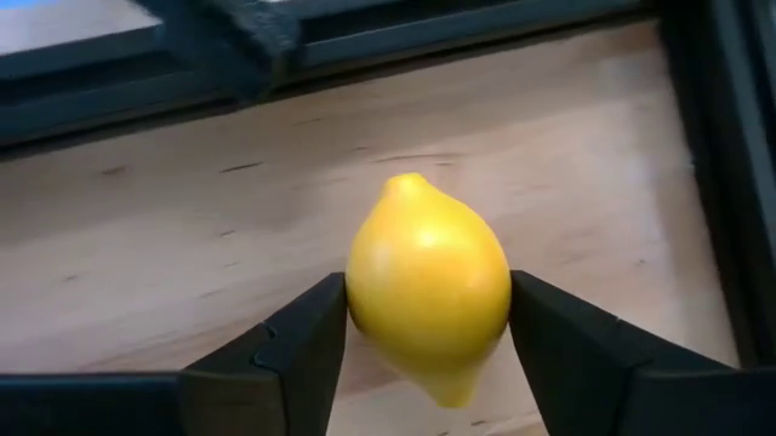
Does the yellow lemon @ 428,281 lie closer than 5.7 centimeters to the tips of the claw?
yes

